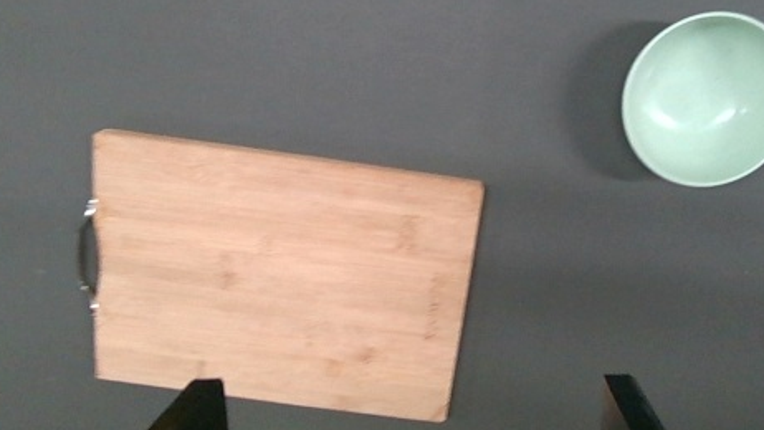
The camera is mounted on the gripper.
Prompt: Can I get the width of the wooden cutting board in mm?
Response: 326 mm

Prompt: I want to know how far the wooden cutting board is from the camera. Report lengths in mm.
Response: 567 mm

